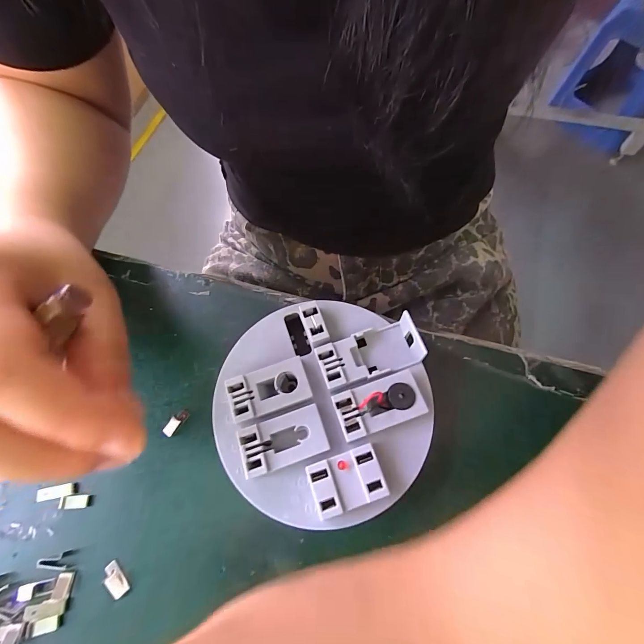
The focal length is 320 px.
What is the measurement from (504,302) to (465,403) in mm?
245

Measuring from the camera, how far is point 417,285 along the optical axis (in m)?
0.33

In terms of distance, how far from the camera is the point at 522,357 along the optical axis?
16.8 centimetres

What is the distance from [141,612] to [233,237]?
0.36 m

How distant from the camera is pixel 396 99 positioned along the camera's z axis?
0.15 m

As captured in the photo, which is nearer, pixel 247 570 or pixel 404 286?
pixel 247 570

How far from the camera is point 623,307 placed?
3.673ft

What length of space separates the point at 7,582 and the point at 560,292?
167.9cm

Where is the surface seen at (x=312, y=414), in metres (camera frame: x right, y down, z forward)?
(-0.004, 0.042, 0.146)

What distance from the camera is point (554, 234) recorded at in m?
1.37

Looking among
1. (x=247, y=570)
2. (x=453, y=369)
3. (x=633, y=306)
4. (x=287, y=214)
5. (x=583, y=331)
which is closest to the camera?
(x=247, y=570)

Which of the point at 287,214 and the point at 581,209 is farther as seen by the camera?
the point at 581,209

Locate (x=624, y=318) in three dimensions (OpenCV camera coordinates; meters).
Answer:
(1.034, -0.011, 1.103)

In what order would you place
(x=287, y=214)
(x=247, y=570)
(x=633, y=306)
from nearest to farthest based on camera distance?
(x=247, y=570) < (x=287, y=214) < (x=633, y=306)

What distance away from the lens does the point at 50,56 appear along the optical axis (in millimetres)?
208

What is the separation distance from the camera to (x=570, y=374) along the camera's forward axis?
161 mm

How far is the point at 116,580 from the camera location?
0.468ft

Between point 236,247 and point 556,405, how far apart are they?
36.3cm

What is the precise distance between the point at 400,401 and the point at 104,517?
0.498ft

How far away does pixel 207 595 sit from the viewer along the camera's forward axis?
0.14 meters

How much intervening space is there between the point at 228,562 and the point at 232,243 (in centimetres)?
34.8

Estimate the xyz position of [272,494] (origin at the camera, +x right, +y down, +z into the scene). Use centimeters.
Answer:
(-2.2, 7.5, 14.1)

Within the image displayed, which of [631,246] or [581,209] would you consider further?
[581,209]
